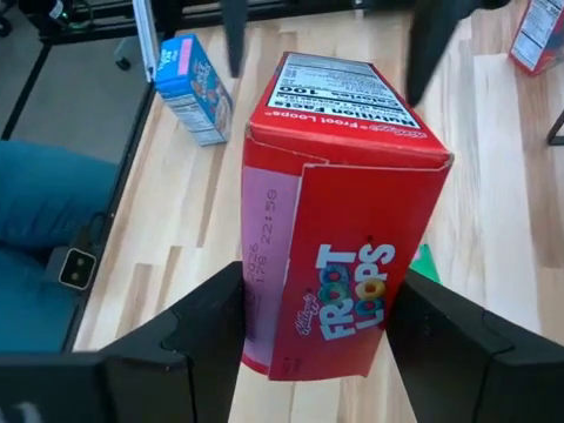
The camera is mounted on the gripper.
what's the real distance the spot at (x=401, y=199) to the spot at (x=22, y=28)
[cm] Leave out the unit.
318.5
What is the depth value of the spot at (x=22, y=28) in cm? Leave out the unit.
246.6
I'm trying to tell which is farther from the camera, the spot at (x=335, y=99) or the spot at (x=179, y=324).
spot at (x=335, y=99)
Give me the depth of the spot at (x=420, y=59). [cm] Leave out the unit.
17.1
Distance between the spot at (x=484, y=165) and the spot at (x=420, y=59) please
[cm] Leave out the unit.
29.5
